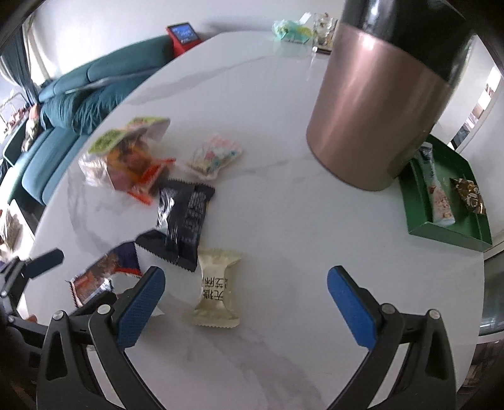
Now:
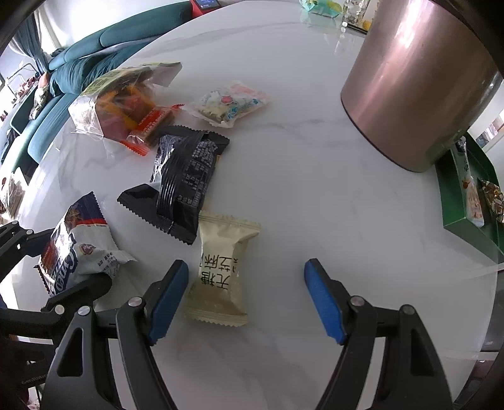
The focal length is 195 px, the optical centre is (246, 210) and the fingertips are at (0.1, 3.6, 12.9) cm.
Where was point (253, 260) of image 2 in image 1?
[240, 279]
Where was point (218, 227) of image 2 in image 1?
[212, 257]
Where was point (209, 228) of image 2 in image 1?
[206, 259]
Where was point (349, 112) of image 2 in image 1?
[312, 148]
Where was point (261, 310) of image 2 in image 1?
[249, 315]
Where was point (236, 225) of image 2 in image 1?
[224, 255]
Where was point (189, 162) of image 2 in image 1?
[186, 211]
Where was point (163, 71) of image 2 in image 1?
[155, 128]
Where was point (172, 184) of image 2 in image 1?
[176, 228]
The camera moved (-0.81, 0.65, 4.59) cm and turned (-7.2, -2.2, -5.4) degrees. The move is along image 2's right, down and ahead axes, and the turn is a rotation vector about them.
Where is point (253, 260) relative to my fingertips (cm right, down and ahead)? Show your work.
In image 1: (240, 279)
Lens distortion: small
Corrected for the turn = (240, 279) rotated by (7.2, 2.2, 5.4) degrees = (242, 252)
Parallax in x = 242 − 253 = -11 px
Pixels from centre = 242 − 246 = -4 px
Depth = (focal length × move right − pixels from centre × move ahead) ÷ parallax = (195 × (-0.81) − (-4) × 4.59) ÷ (-11) = (-157.95 − (-18.36)) ÷ (-11) = -139.59 ÷ (-11) = 12.7 cm
Right of the camera = (x − centre x) × depth ÷ focal length = (253 − 246) × 12.7 ÷ 195 = 0.5 cm
Down from the camera = (y − centre y) × depth ÷ focal length = (260 − 210) × 12.7 ÷ 195 = 3.3 cm
From the fingertips = (right, down, depth) − fingertips = (0.5, 3.3, 12.7) − (0.1, 3.6, 12.9) = (0.4, -0.3, -0.2) cm
If I closed now, would that point be between the fingertips? yes
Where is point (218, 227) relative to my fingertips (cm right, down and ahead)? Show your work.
In image 1: (212, 257)
Lens distortion: small
Corrected for the turn = (212, 257) rotated by (7.2, 2.2, 5.4) degrees = (217, 229)
Parallax in y = 229 − 227 = 2 px, too small to triangulate
Estimated depth ≈ 11.2 cm
Right of the camera = (x − centre x) × depth ÷ focal length = (218 − 246) × 11.2 ÷ 195 = -1.6 cm
Down from the camera = (y − centre y) × depth ÷ focal length = (227 − 210) × 11.2 ÷ 195 = 1.0 cm
From the fingertips = (right, down, depth) − fingertips = (-1.6, 1.0, 11.2) − (0.1, 3.6, 12.9) = (-1.7, -2.6, -1.7) cm
If I closed now, would that point be between the fingertips? no
